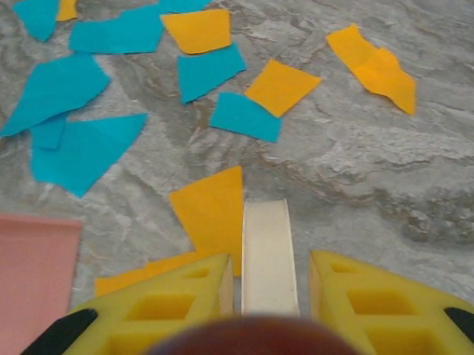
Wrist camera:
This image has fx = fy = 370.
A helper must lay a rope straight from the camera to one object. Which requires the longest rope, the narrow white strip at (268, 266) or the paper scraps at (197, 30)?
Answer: The paper scraps.
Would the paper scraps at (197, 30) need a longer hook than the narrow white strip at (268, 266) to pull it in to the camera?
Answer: Yes.
